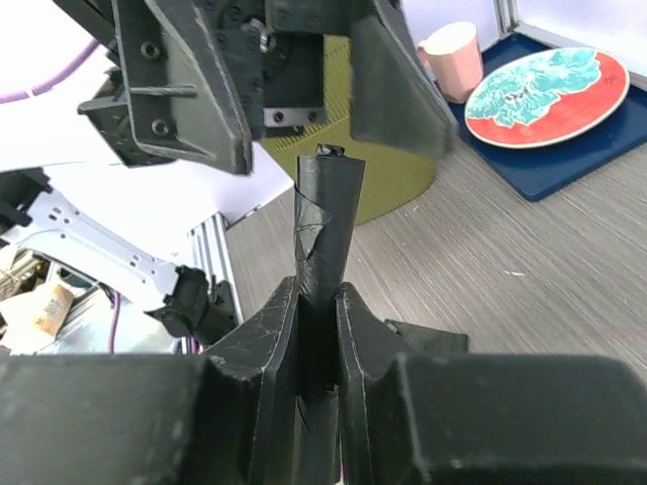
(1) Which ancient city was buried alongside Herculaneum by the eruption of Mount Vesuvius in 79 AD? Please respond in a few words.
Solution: The city of Pompeii
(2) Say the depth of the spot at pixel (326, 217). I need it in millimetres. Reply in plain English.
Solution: In camera coordinates, the spot at pixel (326, 217) has a depth of 119 mm.
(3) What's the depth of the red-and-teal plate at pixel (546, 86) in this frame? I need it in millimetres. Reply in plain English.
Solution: The camera's distance to the red-and-teal plate at pixel (546, 86) comes out to 619 mm.
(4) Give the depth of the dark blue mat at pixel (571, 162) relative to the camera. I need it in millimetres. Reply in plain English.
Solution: Looking through the camera, the dark blue mat at pixel (571, 162) is about 529 mm away.
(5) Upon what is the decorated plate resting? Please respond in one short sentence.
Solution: The decorated plate is resting on a dark blue tray.
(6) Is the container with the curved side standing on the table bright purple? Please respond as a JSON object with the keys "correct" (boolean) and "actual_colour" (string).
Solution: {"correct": false, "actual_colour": "olive green"}
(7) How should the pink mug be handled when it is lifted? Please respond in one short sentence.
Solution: The mug should be gripped gently but securely and kept upright, as it may be breakable.
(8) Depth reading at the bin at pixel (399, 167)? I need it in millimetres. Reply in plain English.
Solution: In this image, the depth of the bin at pixel (399, 167) is roughly 578 mm.
